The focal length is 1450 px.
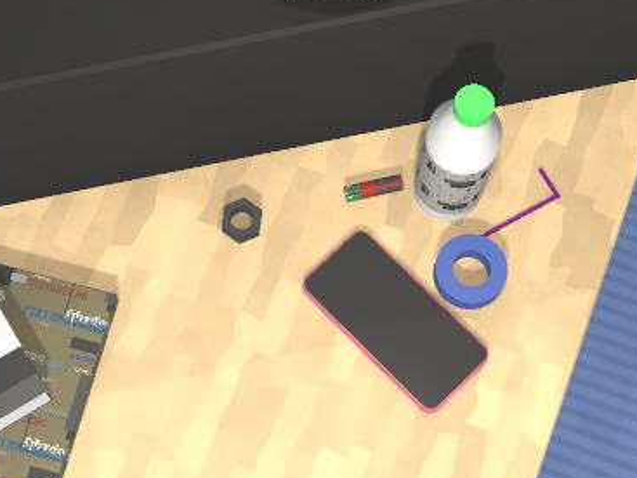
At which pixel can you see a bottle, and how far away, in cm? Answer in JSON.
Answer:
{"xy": [459, 153], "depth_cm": 113.1}

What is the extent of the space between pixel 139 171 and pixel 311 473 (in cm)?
29.8

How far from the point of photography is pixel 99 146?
1.181 meters

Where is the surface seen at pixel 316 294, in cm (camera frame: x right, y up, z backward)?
(-0.2, -4.7, -122.6)

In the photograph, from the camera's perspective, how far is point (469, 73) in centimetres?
121.2

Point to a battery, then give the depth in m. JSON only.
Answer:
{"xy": [374, 188], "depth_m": 1.253}

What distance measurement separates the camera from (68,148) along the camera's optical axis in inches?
46.07

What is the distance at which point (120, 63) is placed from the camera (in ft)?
3.470

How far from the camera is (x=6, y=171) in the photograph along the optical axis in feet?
3.885

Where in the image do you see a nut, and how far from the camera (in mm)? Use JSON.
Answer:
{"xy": [236, 209], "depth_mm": 1246}

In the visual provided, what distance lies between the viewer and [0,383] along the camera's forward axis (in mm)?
1142

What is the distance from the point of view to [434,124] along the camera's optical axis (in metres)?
1.140

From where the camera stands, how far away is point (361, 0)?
1.323m

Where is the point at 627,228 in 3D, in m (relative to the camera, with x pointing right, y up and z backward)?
(0.409, 0.014, -1.921)
